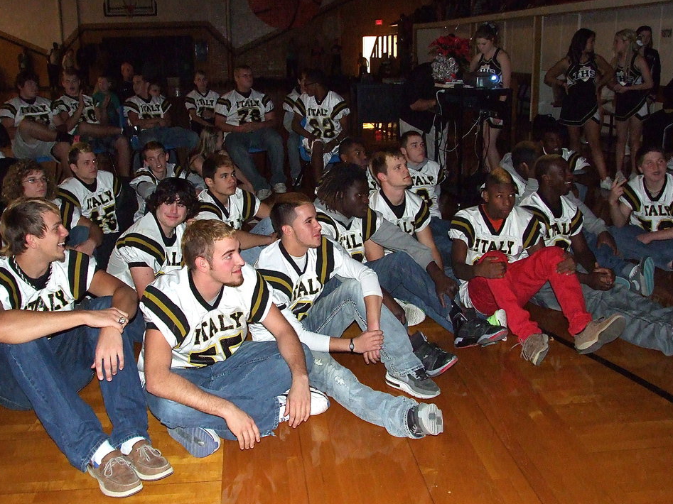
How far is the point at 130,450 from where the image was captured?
229cm

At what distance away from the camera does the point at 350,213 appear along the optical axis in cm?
321

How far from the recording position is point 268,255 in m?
2.78

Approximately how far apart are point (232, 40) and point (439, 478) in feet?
52.1

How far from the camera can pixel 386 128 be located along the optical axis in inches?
392

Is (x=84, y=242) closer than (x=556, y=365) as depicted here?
No

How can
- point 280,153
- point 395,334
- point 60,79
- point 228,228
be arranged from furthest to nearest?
point 60,79 > point 280,153 > point 395,334 > point 228,228

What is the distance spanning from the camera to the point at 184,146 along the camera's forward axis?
6713 mm

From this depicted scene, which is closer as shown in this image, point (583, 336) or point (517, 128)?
point (583, 336)

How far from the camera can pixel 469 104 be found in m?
5.73

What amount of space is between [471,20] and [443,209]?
6.36 metres

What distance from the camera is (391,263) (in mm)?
3209

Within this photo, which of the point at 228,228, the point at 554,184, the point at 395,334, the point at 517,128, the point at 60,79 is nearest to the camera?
the point at 228,228

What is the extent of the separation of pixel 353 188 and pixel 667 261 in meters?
2.06

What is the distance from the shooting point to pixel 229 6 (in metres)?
16.4

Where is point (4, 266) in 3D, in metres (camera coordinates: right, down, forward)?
(-1.19, 0.05, 2.42)

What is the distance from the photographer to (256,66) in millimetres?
17094

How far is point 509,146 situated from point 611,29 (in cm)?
204

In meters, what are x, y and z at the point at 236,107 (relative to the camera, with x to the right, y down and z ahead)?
(-0.97, -1.40, 6.65)

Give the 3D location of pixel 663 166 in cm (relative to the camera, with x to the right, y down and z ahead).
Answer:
(185, -48, 399)

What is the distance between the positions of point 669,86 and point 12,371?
6.62 m

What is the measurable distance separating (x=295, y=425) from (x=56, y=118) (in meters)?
4.72

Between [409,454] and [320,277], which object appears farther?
[320,277]
